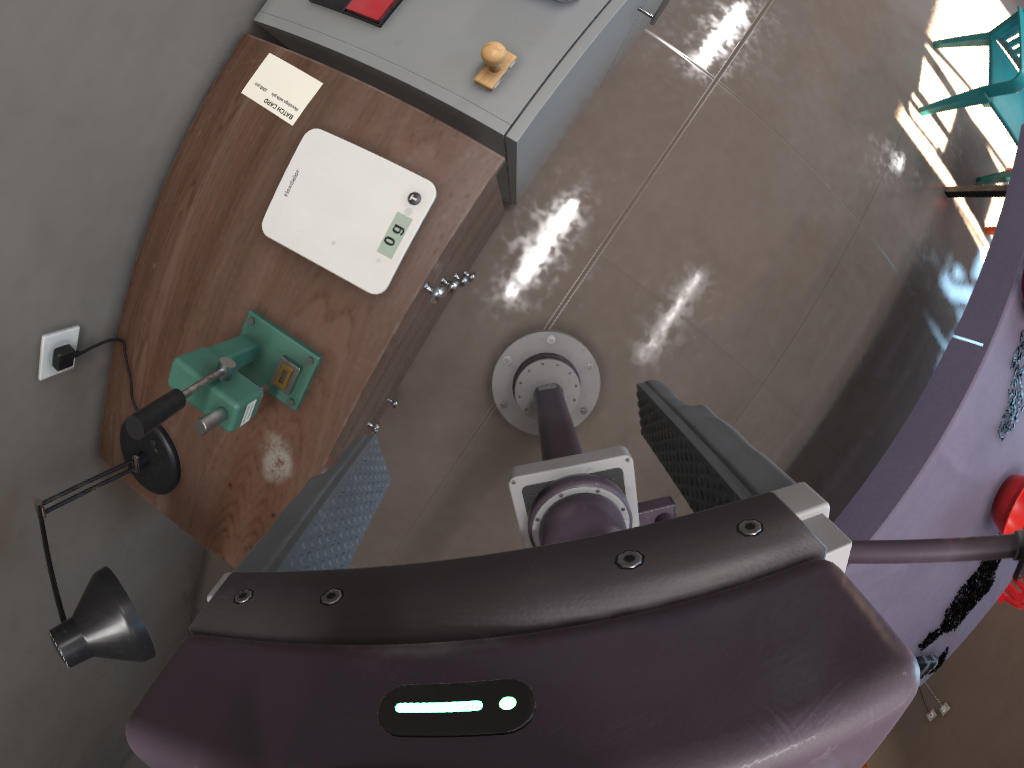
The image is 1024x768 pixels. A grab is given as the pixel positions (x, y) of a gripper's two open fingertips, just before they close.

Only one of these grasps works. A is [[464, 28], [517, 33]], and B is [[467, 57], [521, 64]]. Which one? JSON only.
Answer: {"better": "B", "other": "misses"}

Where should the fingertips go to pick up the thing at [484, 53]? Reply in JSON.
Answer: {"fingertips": [[473, 62], [513, 57]]}

